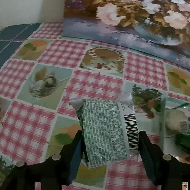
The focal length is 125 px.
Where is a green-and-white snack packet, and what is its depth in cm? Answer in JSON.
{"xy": [108, 131], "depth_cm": 10.4}
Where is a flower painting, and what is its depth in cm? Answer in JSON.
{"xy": [151, 13], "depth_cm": 28.3}
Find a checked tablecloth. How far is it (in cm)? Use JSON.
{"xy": [29, 125], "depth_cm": 21.2}
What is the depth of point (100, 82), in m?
0.29
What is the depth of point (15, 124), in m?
0.20
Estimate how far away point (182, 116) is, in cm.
22.6
